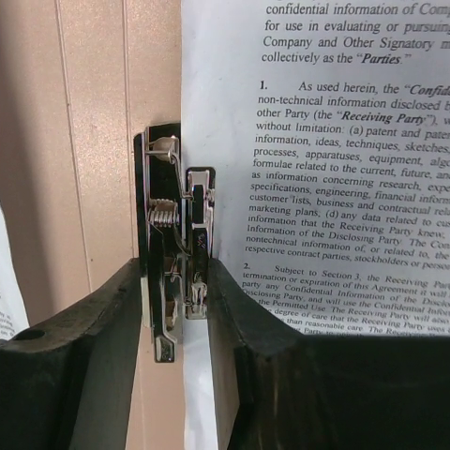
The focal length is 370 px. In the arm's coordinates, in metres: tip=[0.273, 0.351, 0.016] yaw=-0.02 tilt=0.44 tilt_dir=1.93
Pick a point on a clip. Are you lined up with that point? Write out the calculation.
Clip: pixel (175, 203)
Spot straight below the gripper: (175, 268)
Gap right in the image ~ 0.002 m
Gap up in the image ~ 0.031 m
Image right, in the arm's axes = (cos(yaw), sin(yaw)) = (cos(-0.02), sin(-0.02)) = (1.000, -0.020)
Image up, in the arm's axes = (-sin(yaw), cos(yaw)) = (0.020, 1.000)
Move = gap right * image right + gap up * image up = 0.002 * (1.000, -0.020) + 0.031 * (0.020, 1.000) = (0.003, 0.031) m
Goal = tip + move = (0.273, 0.351) + (0.003, 0.031) = (0.276, 0.382) m
Distance to move = sqrt(0.003**2 + 0.031**2) = 0.031 m
Lined up (within 0.02 m)? 0.031 >= 0.02, so no
